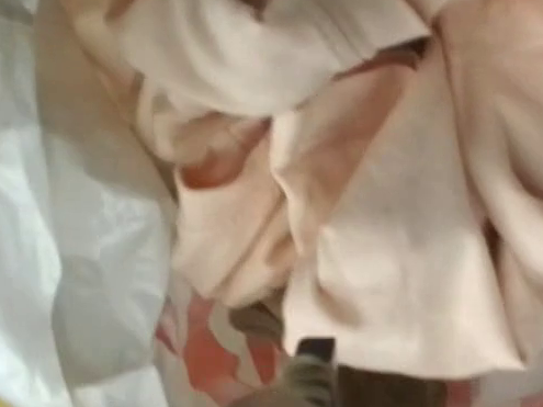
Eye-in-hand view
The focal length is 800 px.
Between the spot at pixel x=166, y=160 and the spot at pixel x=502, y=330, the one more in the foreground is the spot at pixel x=502, y=330.
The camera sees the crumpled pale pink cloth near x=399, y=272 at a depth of 22 cm.
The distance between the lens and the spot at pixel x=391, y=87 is 22 cm.
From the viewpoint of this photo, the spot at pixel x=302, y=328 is 22 cm away.
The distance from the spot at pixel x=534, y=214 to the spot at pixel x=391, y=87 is 5 cm.
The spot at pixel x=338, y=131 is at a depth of 23 cm.
